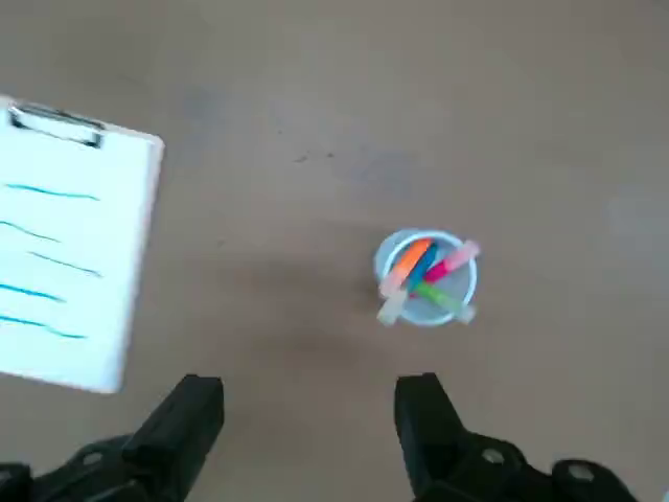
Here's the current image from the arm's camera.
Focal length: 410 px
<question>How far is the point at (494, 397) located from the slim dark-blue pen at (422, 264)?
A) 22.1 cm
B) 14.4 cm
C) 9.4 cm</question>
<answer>A)</answer>
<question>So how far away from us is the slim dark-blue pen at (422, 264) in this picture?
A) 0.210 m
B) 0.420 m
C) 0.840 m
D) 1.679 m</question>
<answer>B)</answer>
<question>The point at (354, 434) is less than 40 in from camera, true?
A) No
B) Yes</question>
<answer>B)</answer>
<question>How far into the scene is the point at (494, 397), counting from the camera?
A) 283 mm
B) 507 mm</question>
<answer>B)</answer>
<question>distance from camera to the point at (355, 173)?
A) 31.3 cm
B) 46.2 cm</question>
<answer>B)</answer>
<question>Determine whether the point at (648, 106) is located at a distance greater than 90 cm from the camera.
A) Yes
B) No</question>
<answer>B)</answer>
